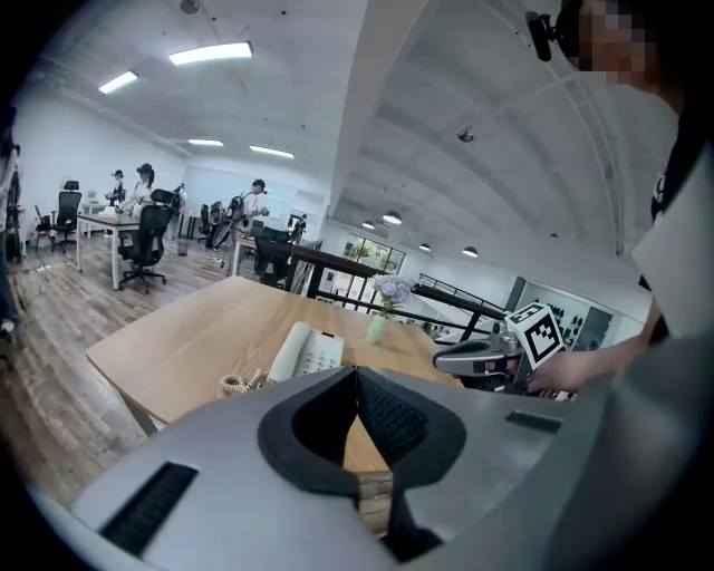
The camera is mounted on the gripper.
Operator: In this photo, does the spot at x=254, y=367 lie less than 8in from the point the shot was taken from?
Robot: Nope.
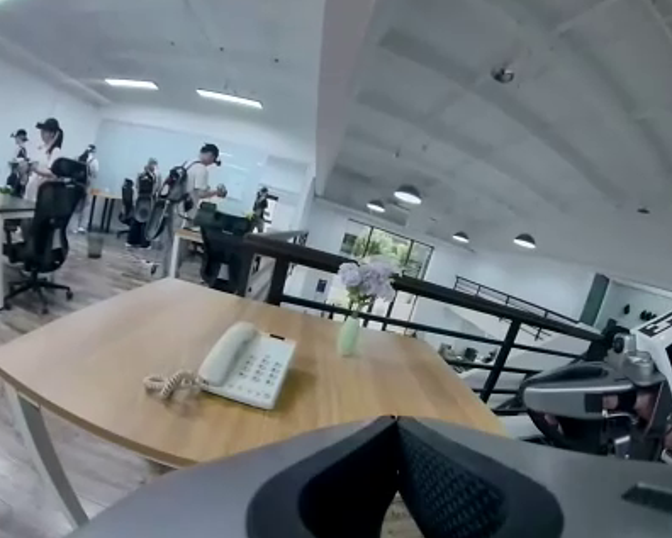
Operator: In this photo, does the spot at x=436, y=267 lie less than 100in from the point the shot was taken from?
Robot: Nope.
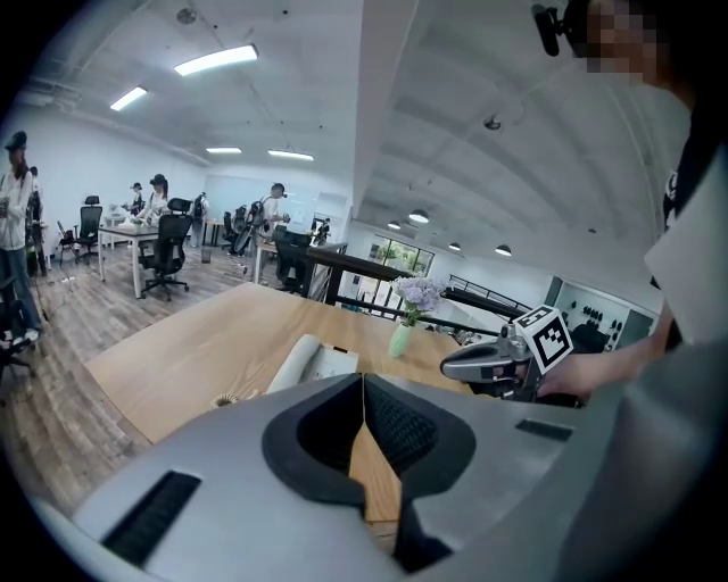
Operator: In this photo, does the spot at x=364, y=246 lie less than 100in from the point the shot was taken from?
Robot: Nope.
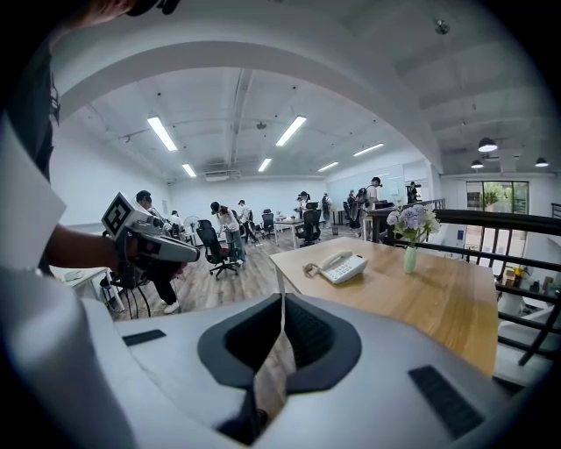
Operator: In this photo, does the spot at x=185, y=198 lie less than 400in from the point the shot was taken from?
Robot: Yep.
